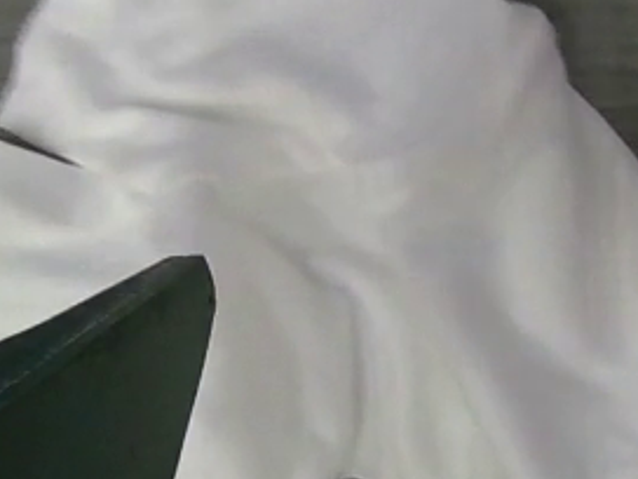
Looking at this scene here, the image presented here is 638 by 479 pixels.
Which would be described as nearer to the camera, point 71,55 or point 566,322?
point 566,322

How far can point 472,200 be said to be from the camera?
27.1 cm

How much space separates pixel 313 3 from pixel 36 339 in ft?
0.658

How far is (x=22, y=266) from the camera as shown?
334mm

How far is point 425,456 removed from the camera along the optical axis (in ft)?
0.913

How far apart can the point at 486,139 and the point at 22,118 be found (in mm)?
168

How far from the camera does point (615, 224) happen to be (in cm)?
25.2

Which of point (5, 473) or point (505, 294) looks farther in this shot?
point (505, 294)

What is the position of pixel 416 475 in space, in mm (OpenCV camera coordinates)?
(30, 71, 280)

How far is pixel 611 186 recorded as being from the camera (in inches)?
9.96

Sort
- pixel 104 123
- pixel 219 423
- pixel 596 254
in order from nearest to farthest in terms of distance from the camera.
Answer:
1. pixel 596 254
2. pixel 219 423
3. pixel 104 123

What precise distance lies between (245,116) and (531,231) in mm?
101

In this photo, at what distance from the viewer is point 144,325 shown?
13.0cm

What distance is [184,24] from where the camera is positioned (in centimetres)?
31.2

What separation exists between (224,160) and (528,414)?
0.126m

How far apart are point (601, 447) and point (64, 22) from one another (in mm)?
227

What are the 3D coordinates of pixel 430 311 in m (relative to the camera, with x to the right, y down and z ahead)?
(0.034, 0.021, 0.277)

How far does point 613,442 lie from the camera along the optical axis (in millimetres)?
254

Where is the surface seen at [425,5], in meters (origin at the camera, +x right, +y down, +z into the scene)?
(0.032, -0.071, 0.276)

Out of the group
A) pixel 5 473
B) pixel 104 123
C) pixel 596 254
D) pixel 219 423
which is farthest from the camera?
pixel 104 123

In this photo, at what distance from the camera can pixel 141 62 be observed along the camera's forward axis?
1.046 feet

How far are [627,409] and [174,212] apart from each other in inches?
6.13

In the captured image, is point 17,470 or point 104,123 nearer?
point 17,470
